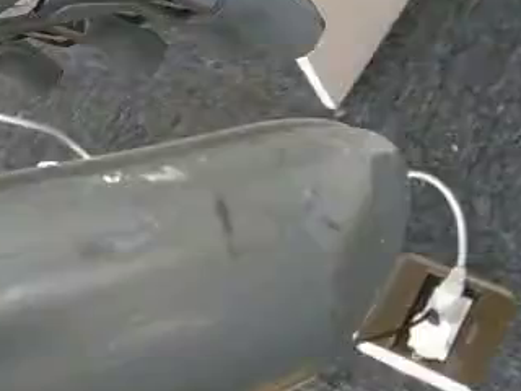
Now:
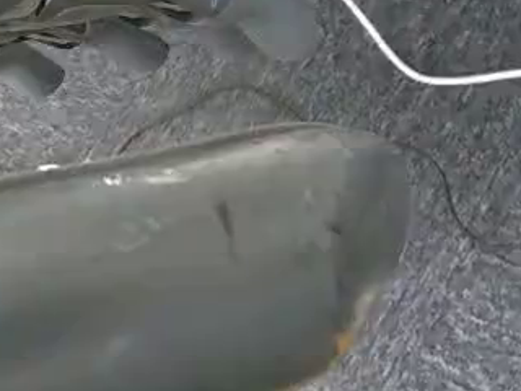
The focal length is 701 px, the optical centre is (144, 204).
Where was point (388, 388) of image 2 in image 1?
out of view
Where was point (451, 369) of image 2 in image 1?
out of view
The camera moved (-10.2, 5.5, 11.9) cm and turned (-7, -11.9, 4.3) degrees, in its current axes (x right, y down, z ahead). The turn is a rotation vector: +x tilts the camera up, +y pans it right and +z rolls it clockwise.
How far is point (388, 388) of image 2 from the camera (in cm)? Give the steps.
Match in image 1: out of view, so can't triangulate
Depth by eye ≈ 61.5 cm
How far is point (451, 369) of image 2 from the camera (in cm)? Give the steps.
Match in image 1: out of view, so can't triangulate
Depth by eye ≈ 59.4 cm
